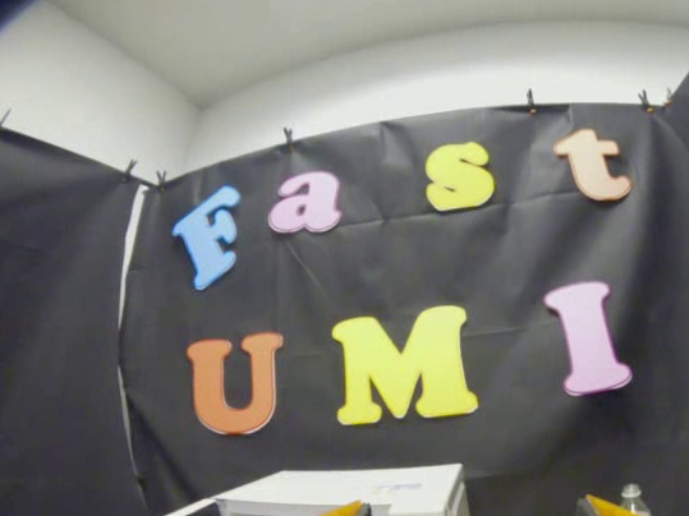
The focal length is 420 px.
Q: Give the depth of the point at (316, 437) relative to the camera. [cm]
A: Roughly 89.7 centimetres.
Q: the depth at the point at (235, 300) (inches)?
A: The depth is 44.8 inches.
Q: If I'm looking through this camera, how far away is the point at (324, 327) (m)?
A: It's 0.994 metres away.
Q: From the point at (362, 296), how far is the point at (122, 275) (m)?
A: They're about 0.867 metres apart.
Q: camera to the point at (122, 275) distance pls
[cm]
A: I'd estimate 126.6 centimetres.
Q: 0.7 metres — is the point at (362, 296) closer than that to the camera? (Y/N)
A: N.
